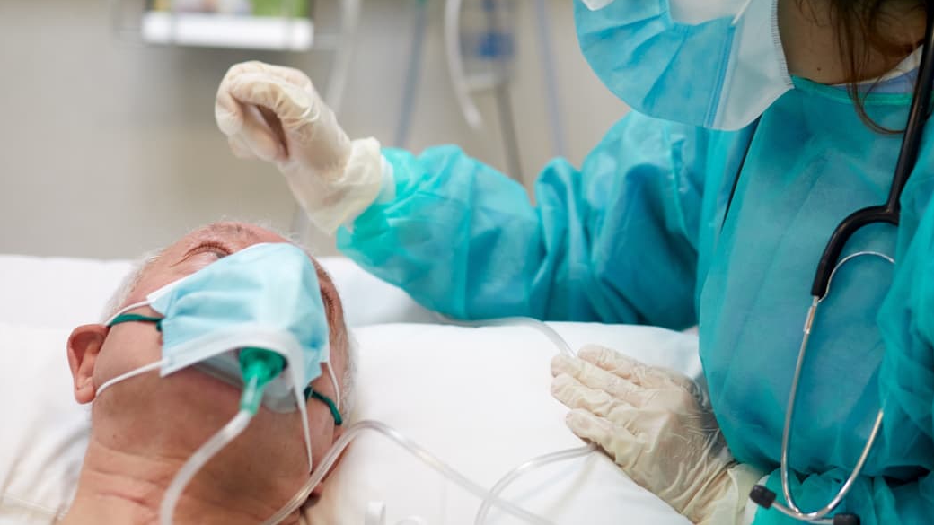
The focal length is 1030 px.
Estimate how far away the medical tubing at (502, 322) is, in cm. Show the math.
Endpoints: (445, 319), (573, 353)
Real size ~ 18.5 cm
Size in the image = sqrt((573 - 445)**2 + (353 - 319)**2) = 132 px
Distance = focal length * real size / size in the image = 1030 * 18.5 / 132 = 144.4 cm
